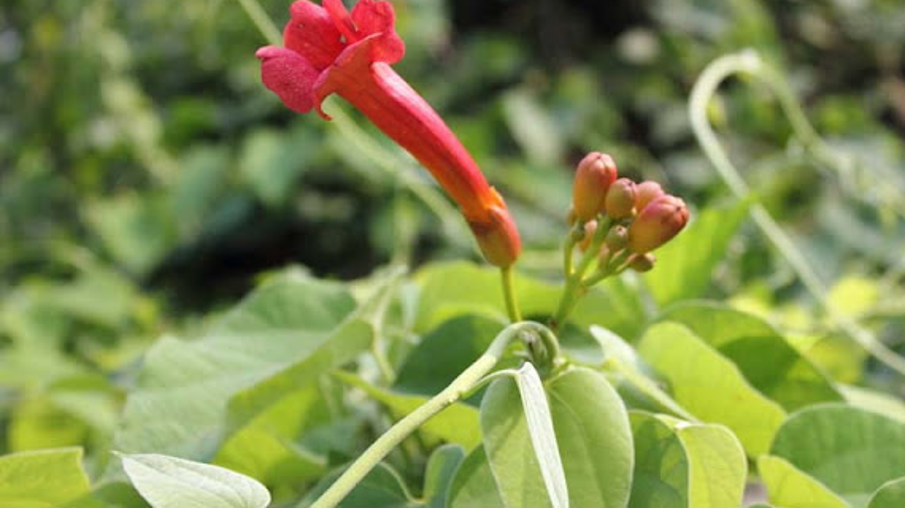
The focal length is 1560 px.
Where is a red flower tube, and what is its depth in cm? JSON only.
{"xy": [385, 100], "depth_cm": 33.1}
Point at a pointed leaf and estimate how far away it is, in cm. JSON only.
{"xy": [710, 384], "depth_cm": 33.8}
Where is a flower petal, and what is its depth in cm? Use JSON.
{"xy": [289, 76], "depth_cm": 32.2}
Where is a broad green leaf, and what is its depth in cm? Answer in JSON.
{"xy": [238, 365], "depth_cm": 35.2}
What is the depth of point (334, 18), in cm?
32.8
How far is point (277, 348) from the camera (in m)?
0.362
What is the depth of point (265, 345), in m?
0.363
